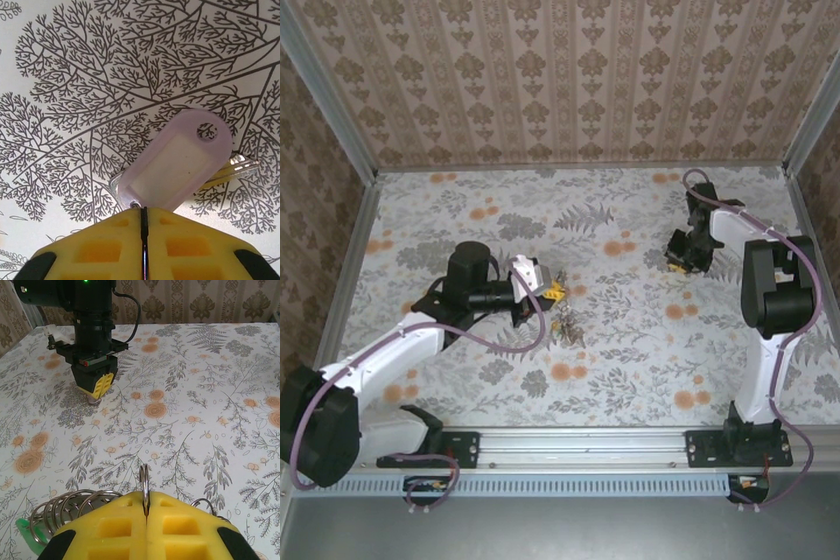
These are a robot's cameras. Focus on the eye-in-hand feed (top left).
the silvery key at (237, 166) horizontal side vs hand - right
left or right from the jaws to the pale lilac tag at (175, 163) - right
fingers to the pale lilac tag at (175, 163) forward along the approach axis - 0.6 centimeters
